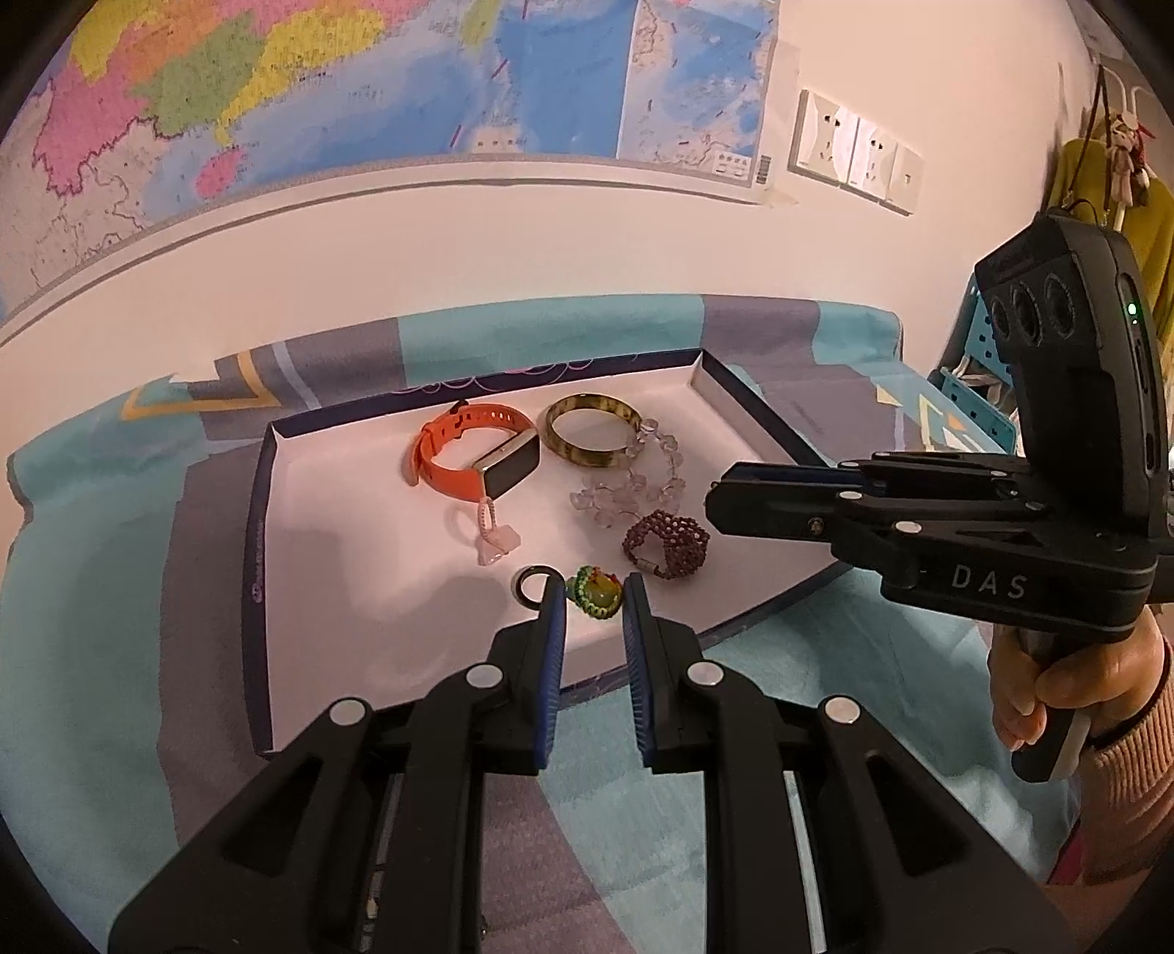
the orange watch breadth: 7 centimeters.
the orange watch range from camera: 22 centimeters.
